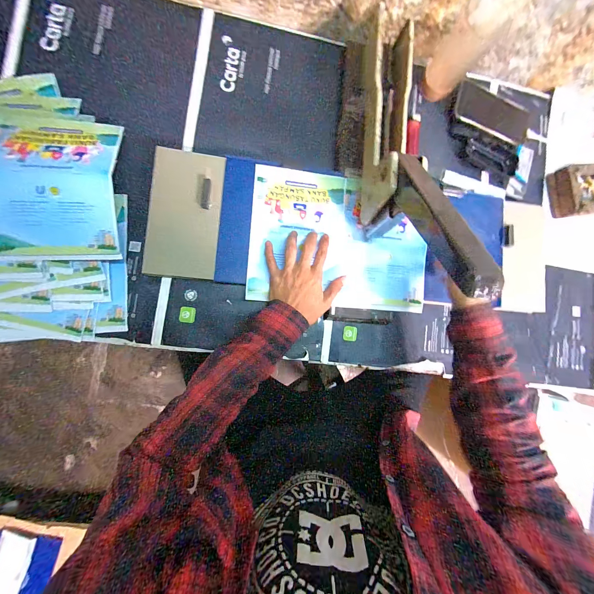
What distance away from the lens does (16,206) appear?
34.0 centimetres

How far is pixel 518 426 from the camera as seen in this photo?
29.9 centimetres

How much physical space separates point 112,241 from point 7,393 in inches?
54.47

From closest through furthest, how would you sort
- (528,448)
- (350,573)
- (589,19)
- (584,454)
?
(350,573) < (528,448) < (589,19) < (584,454)

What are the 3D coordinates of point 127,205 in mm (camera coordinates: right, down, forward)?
(-282, -152, 424)

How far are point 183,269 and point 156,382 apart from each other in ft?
3.225

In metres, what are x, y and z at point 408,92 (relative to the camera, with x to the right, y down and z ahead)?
(0.169, -0.312, 0.389)

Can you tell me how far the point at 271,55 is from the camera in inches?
18.64

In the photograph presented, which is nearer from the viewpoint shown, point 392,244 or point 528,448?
point 528,448

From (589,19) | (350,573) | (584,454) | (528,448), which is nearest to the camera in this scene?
(350,573)

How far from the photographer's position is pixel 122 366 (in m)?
1.181

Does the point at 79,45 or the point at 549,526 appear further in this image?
the point at 79,45

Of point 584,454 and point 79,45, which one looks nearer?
point 79,45

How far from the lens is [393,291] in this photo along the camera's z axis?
1.469 feet

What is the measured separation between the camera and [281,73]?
474mm

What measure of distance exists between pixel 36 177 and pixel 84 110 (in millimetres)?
166

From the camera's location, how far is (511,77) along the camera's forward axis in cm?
52.6

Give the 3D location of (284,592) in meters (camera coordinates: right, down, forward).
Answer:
(-0.011, 0.250, 0.216)

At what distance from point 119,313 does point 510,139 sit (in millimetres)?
797

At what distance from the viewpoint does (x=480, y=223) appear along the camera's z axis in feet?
1.587

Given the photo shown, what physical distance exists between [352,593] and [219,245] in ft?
1.395

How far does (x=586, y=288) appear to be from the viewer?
524 mm

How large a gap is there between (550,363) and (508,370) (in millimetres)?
323
